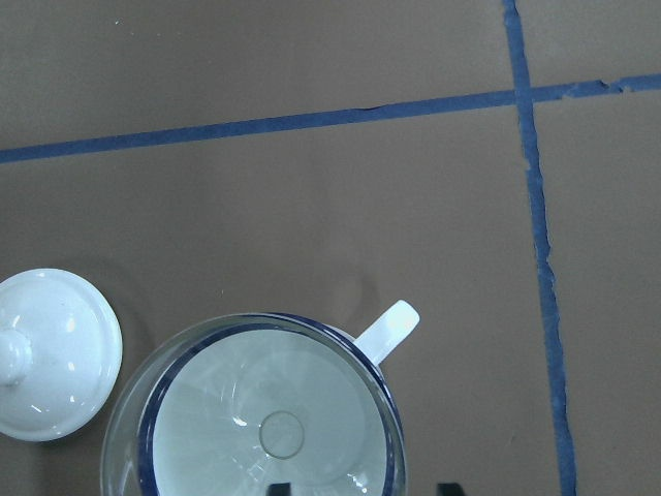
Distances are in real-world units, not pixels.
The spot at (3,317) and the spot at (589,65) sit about 16 in from each other.
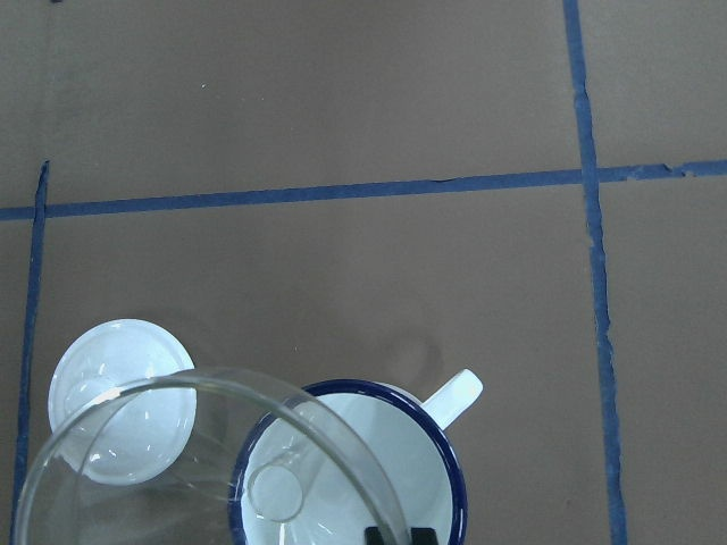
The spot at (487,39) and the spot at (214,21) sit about 8 in from each other.
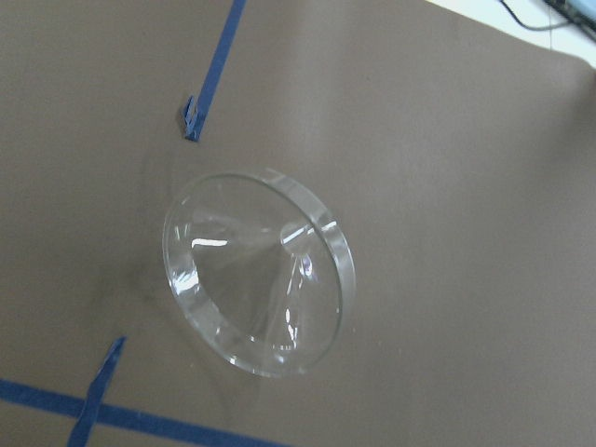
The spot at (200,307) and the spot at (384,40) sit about 11 in from each other.
